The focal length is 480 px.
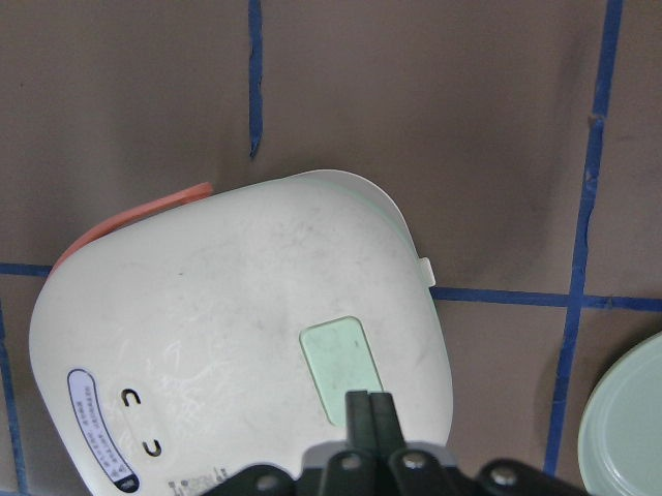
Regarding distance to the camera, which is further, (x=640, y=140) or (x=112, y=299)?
(x=640, y=140)

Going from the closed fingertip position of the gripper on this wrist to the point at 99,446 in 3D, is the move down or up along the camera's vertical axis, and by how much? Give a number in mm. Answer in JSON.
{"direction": "down", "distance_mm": 27}

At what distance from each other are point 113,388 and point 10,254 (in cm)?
28.9

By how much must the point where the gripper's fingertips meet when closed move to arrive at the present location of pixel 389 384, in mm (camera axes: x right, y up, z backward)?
(10, 5, -28)

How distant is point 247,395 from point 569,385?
282 millimetres

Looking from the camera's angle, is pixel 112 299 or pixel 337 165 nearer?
pixel 112 299

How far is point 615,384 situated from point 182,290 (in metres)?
0.316

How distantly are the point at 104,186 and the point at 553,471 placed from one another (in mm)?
430

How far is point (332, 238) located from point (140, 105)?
255 millimetres

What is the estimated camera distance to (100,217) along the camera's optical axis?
39.2 centimetres

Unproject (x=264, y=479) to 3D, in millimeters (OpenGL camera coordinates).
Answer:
(-16, -53, -108)

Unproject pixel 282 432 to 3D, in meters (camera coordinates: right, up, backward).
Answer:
(-0.015, -0.052, -0.132)

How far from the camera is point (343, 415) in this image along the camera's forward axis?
18.9 centimetres

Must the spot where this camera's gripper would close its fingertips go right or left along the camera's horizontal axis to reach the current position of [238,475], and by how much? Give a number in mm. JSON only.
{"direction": "left", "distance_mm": 34}

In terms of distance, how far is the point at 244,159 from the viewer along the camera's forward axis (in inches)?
14.36

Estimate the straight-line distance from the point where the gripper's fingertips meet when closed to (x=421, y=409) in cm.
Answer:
4.1

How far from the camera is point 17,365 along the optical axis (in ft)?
1.431

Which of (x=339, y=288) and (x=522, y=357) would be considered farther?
(x=522, y=357)

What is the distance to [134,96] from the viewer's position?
365 millimetres

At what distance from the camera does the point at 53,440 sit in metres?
0.450

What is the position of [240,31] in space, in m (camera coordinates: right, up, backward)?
(-0.070, 0.154, -0.344)

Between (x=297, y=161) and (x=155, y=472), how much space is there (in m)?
0.228

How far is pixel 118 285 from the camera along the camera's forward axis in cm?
19.4

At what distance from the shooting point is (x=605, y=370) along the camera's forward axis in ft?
1.184

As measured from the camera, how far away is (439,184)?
0.348 meters

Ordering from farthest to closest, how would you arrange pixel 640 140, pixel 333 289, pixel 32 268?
pixel 32 268 → pixel 640 140 → pixel 333 289

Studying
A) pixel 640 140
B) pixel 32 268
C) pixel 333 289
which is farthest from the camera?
pixel 32 268
